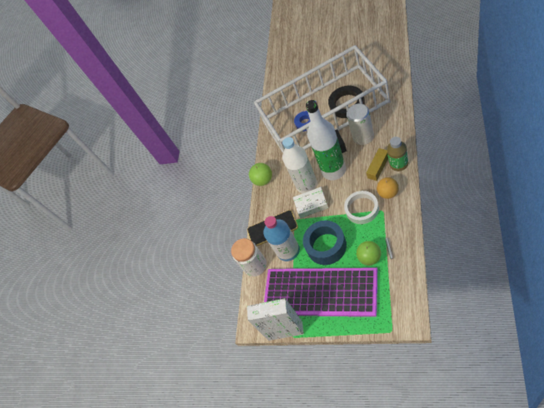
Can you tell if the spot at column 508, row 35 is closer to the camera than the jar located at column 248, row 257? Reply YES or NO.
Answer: NO
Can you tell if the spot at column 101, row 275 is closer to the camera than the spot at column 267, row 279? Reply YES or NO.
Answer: NO
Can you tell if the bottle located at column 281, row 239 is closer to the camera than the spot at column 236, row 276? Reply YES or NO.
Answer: YES
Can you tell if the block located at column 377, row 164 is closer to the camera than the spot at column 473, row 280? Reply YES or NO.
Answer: YES
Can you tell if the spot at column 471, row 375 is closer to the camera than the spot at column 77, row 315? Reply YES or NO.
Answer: YES
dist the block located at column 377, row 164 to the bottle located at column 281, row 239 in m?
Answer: 0.38
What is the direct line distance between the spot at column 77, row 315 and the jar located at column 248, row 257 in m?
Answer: 1.60
